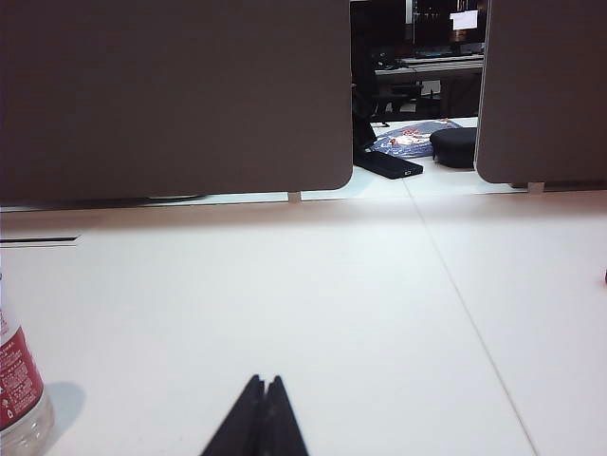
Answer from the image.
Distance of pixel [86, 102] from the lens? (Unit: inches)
Roughly 27.0 inches.

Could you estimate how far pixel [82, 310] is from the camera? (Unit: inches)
Roughly 18.6 inches.

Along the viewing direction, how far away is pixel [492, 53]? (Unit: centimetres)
Roughly 62.7 centimetres.

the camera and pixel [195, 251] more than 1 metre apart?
No.

